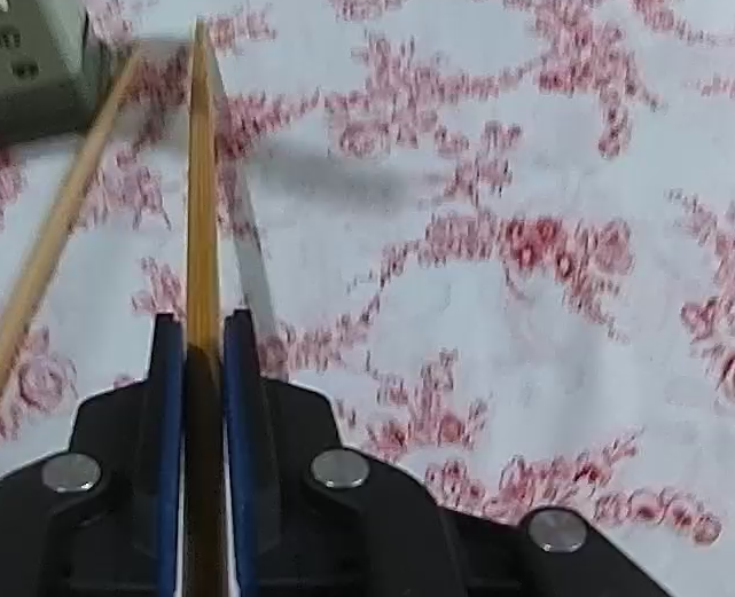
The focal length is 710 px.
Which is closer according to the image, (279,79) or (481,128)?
(481,128)

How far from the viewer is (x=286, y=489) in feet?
0.28

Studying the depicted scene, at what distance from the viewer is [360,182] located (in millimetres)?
215

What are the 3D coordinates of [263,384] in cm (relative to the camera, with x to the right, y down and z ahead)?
(-1.5, 1.3, 10.2)

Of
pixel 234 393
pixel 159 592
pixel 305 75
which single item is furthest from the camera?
pixel 305 75

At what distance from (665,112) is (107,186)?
194 mm

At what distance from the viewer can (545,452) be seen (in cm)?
16.2

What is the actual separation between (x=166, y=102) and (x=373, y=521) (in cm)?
20.5

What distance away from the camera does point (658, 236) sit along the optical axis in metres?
0.20

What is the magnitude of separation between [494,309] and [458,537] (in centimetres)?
10.9

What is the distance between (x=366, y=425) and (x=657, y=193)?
4.49 inches

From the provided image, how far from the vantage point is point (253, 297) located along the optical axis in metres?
0.19

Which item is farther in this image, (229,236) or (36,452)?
(229,236)

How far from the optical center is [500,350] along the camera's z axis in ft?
0.59

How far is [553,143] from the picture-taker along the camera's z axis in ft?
0.72

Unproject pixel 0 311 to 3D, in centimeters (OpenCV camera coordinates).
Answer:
(-10.8, 0.7, 19.1)

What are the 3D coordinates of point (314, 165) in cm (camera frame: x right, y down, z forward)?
(-1.7, -4.2, 22.1)

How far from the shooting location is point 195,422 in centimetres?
11.5

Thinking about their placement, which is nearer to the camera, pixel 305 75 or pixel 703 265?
pixel 703 265

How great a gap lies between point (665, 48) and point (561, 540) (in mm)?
227

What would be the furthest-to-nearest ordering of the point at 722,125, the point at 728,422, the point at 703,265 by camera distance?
the point at 722,125 → the point at 703,265 → the point at 728,422

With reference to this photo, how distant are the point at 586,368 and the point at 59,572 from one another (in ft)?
0.45

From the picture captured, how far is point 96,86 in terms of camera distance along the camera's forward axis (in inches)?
9.44
